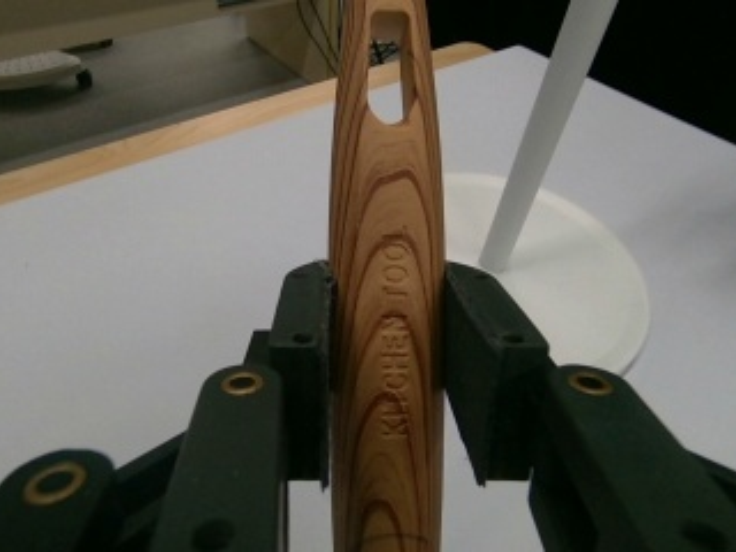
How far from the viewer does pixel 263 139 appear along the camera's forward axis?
1.499 ft

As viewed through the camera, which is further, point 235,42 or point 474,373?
point 235,42

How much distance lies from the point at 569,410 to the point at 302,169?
1.276ft

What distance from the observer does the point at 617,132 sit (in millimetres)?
511

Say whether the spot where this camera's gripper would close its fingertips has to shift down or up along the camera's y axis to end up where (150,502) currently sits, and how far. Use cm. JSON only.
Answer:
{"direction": "down", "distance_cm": 2.3}

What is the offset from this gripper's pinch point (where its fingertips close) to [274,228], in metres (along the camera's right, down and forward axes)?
(-0.073, -0.043, 0.261)

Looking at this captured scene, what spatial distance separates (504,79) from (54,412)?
544 millimetres

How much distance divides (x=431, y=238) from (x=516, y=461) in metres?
0.04

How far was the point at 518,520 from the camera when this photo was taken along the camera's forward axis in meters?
0.25

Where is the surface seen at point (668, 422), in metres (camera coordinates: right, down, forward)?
(0.170, 0.083, 0.295)

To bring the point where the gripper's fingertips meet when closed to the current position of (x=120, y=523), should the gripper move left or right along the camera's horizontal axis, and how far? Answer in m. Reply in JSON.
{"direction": "left", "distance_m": 0.032}

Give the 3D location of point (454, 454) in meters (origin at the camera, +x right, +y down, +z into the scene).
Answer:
(0.045, 0.095, 0.269)

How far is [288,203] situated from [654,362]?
27.6 cm

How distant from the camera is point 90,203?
0.38 meters

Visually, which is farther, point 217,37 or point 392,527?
point 217,37

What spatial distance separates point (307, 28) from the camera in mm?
1570

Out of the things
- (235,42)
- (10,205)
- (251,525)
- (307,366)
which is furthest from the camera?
(235,42)

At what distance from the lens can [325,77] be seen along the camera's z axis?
1673 millimetres

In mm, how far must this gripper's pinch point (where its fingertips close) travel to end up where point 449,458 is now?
182

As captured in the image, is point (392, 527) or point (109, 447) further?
point (109, 447)

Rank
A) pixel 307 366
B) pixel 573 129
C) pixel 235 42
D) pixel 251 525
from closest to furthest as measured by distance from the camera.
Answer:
pixel 251 525 < pixel 307 366 < pixel 573 129 < pixel 235 42

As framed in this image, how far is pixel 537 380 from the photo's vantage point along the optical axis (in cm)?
7.6

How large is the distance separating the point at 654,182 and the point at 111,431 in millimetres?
464

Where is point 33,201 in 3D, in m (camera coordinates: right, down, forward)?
(-0.264, -0.059, 0.374)

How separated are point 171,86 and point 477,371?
1.89 m

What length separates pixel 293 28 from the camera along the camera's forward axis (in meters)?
1.69

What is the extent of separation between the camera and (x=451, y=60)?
653 mm
